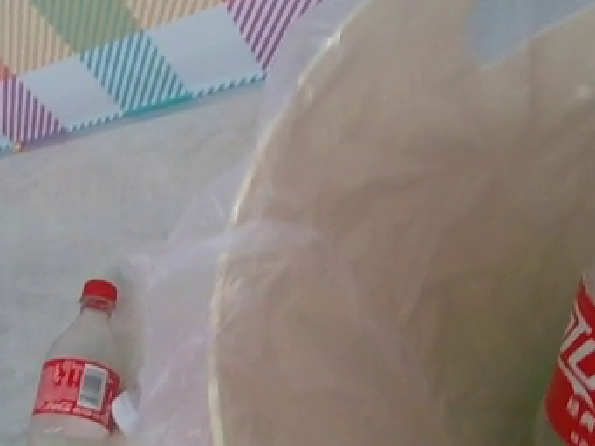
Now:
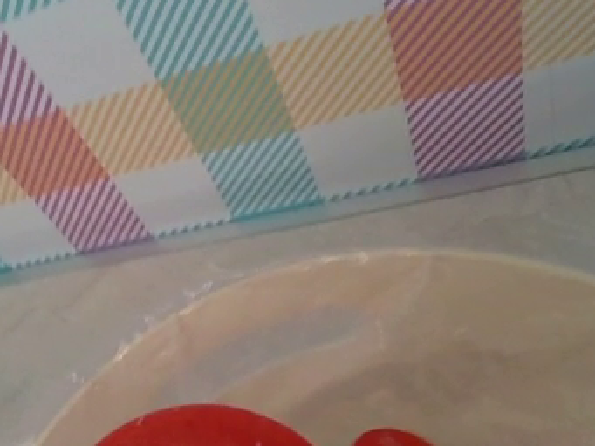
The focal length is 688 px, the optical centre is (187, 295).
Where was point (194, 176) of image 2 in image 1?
out of view
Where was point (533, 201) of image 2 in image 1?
out of view
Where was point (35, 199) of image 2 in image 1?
[228, 5]
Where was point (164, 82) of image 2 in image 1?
out of view
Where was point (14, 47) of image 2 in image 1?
out of view
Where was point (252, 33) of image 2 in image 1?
out of view
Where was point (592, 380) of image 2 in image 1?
out of view
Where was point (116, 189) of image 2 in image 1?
out of view
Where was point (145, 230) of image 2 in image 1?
hidden
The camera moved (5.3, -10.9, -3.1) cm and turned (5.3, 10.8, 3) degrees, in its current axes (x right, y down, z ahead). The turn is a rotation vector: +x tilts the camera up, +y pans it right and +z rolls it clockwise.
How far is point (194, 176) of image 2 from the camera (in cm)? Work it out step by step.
Match in image 1: out of view, so can't triangulate
Depth by eye ≈ 62.6 cm
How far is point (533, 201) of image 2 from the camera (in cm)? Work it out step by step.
Match in image 1: out of view, so can't triangulate
Depth by eye ≈ 54.2 cm
